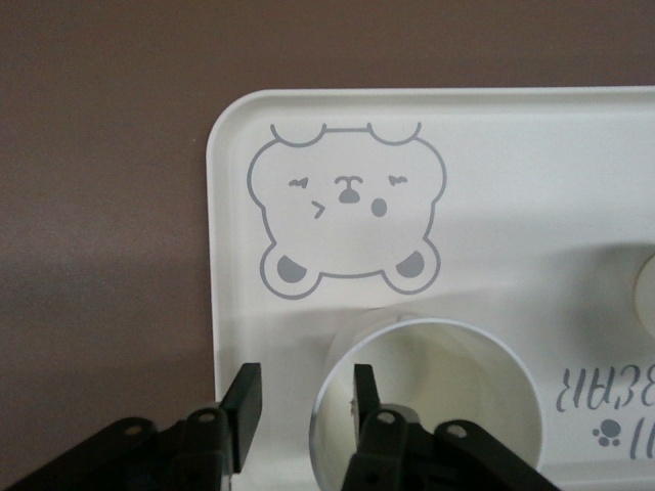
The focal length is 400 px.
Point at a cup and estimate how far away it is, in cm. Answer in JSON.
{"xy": [440, 367], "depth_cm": 20.3}
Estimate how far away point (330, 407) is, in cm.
18.1
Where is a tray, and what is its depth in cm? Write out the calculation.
Pixel: (494, 210)
Edges: (212, 288), (632, 288)
Span in pixels = 632 - 212 = 420 px
Actual span ≈ 22.5 cm
Distance = focal length · actual span / span in pixels = 400 · 22.5 / 420 = 21.4 cm
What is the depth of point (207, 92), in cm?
20.5
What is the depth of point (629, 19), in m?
0.217
